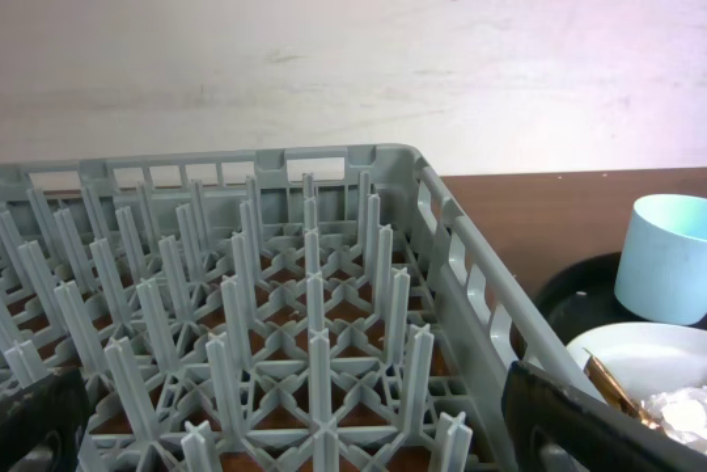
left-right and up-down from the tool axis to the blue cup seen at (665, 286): right: 10.8 inches and down: 3.9 inches
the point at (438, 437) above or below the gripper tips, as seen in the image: below
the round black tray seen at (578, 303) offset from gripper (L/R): right: 9.3 inches
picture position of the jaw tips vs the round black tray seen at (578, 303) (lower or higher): lower
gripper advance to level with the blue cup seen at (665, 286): 7.7 inches
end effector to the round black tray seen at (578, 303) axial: 8.8 inches
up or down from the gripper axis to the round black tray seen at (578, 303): down
